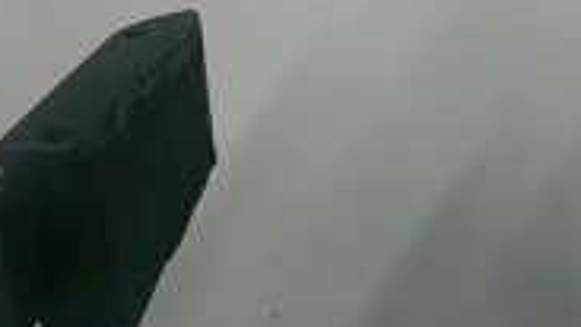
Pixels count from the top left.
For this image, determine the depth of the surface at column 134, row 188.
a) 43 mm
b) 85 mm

b) 85 mm

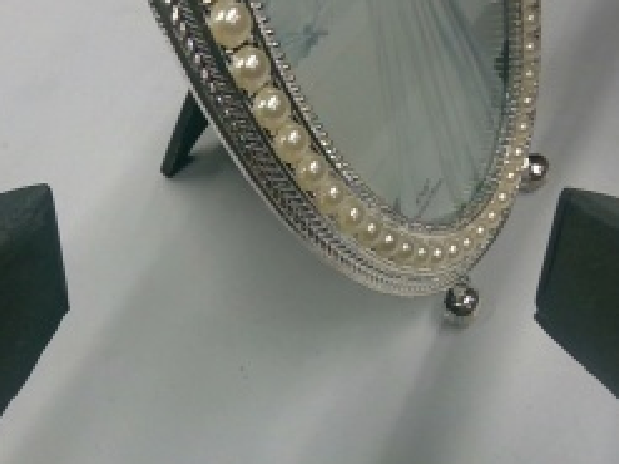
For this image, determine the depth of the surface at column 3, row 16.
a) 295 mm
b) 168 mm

a) 295 mm

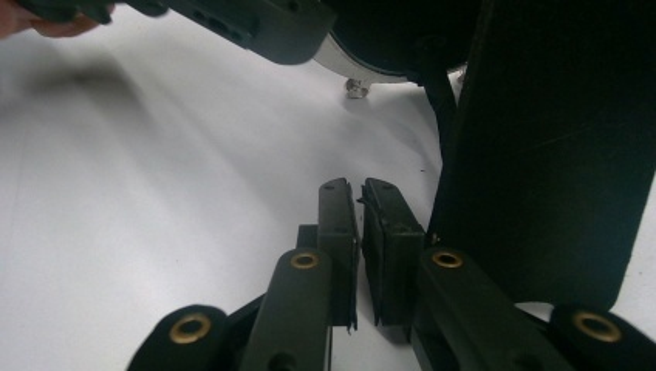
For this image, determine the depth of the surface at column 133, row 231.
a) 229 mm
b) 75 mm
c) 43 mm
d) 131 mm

d) 131 mm

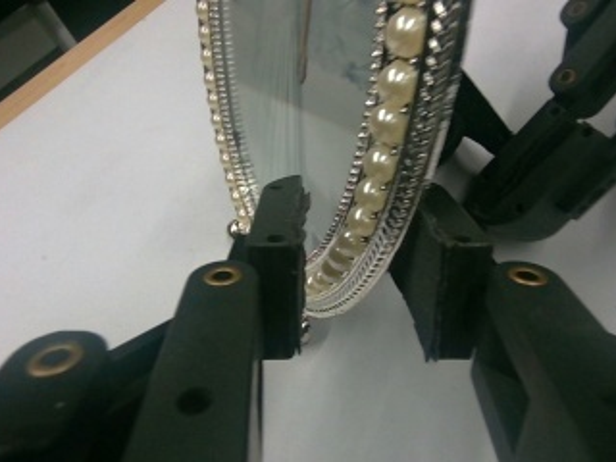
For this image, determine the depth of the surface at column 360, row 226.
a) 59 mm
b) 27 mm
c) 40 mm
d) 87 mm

d) 87 mm

